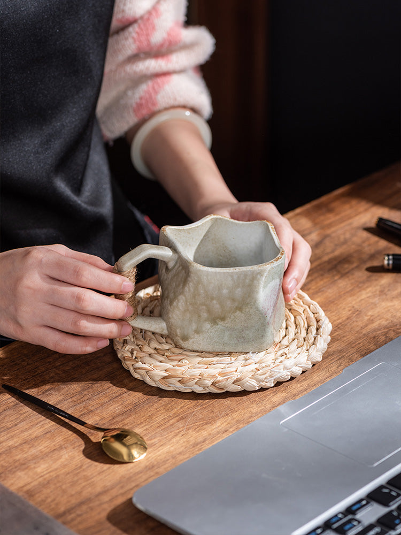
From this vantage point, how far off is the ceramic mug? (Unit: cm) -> 75.9
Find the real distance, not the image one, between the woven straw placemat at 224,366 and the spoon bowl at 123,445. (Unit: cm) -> 11.2
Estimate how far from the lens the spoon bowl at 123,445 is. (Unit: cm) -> 72.0
